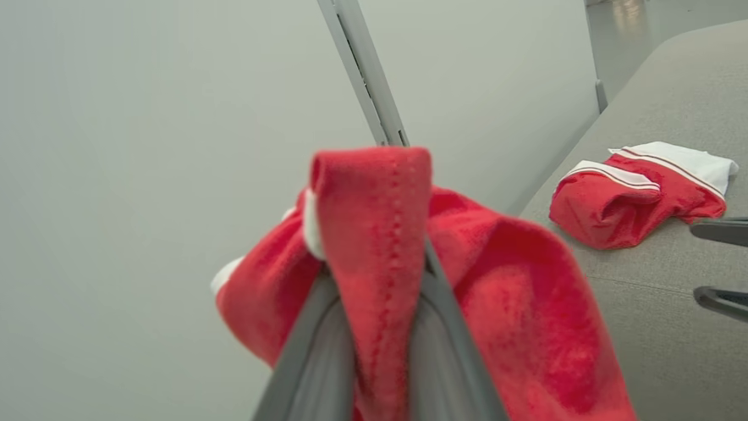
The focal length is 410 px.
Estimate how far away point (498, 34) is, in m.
1.04
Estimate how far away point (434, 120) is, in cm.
89.7
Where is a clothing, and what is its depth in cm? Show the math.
Position in the image: (659, 181)
Edges: (554, 221), (731, 160)
Apparent span = sqrt((731 - 554)^2 + (221 - 160)^2) = 187 px
Physical span ≈ 23.4 cm
Depth = focal length * physical span / apparent span = 410 * 23.4 / 187 = 51.3 cm
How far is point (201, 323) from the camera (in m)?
0.58
